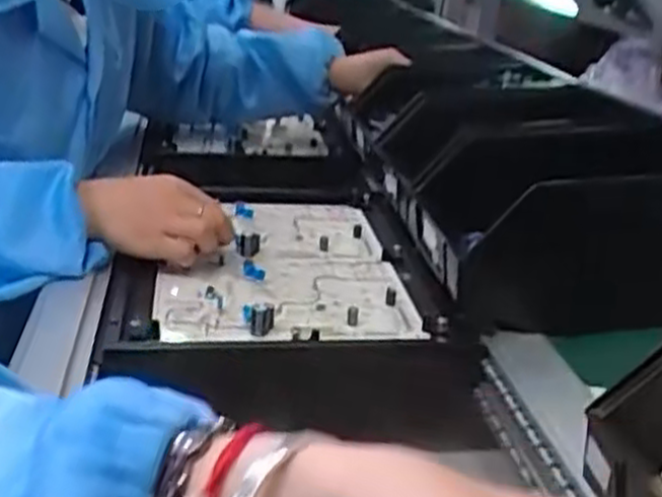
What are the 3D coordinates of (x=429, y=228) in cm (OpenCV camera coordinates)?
(8.2, -1.6, 66.8)

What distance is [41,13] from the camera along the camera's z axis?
0.663 m

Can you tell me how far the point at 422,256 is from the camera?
0.688 metres

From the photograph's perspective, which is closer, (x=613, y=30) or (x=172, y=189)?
(x=172, y=189)

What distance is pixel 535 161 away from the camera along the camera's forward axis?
694 mm

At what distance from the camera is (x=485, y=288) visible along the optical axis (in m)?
0.705

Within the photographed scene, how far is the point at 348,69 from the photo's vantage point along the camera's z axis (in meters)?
1.012

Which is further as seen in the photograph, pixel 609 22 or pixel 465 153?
pixel 609 22

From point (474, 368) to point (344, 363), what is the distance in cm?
8.8

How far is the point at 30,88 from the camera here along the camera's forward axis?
699 millimetres

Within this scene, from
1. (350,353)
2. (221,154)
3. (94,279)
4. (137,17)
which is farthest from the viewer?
(221,154)

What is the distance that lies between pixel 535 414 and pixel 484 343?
0.076m

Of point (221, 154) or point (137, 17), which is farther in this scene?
point (221, 154)

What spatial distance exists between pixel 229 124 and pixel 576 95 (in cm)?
44.8

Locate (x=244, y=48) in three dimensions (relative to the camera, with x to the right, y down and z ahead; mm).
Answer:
(-100, -232, 933)

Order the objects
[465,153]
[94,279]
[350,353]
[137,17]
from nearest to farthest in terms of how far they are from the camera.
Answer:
[350,353] < [94,279] < [465,153] < [137,17]

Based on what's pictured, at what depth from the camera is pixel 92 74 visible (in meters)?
0.743

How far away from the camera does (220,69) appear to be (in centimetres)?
100.4

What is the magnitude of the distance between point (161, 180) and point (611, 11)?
64.7 cm

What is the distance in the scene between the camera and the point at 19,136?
707mm

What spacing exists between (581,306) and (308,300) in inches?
9.95

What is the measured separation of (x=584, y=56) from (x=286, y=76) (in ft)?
1.422

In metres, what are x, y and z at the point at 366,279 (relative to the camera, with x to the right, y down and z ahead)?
(0.030, 0.026, 0.682)
